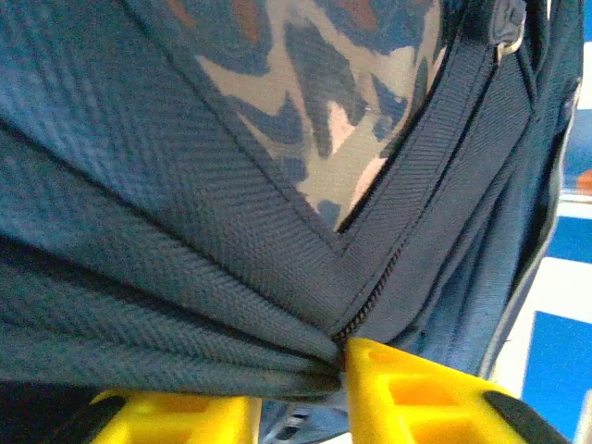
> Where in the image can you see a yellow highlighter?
yellow highlighter not visible
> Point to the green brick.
not in this picture
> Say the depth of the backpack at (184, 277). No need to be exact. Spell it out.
fifty-seven millimetres
